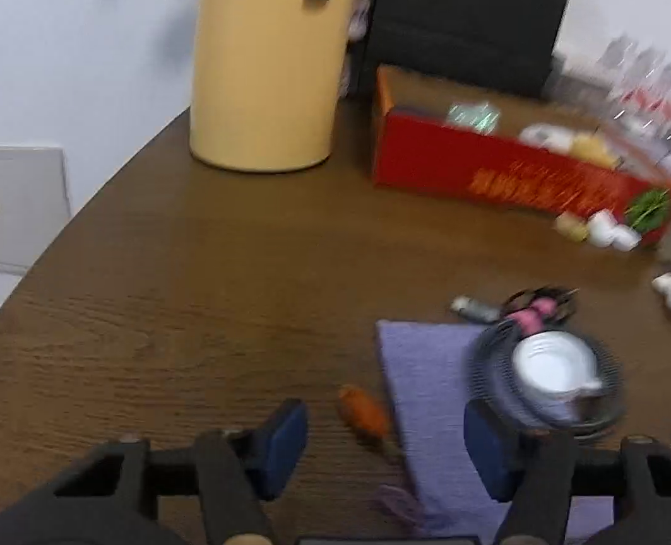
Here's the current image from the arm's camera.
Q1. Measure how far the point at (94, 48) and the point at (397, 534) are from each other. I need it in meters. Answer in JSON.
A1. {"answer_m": 0.826}

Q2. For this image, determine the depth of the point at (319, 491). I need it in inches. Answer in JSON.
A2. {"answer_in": 6.8}

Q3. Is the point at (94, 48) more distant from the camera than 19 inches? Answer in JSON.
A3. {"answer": true}

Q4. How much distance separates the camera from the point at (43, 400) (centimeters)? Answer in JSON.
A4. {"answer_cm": 18.4}

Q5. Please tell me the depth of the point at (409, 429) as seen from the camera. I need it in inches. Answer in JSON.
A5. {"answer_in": 7.8}

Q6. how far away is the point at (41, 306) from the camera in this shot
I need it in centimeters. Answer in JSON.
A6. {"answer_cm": 23.4}

